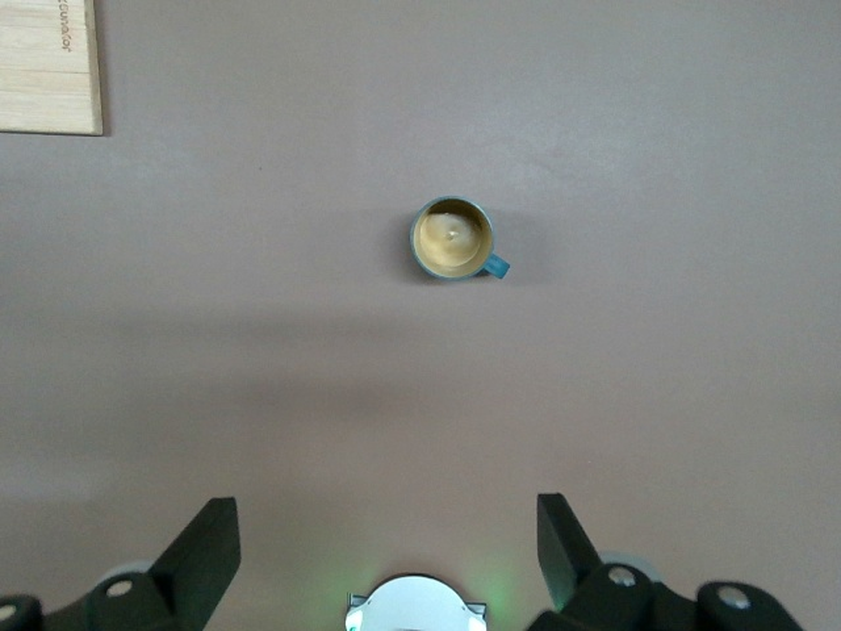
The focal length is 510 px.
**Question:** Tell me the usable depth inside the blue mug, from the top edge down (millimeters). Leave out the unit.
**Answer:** 38

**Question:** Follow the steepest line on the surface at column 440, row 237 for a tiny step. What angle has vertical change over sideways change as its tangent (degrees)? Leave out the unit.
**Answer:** 6

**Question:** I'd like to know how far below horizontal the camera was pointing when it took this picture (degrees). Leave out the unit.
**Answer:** 79

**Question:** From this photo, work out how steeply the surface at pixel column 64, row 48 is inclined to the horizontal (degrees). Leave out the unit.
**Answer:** 1

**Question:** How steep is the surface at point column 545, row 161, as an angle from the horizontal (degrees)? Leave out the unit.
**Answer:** 0

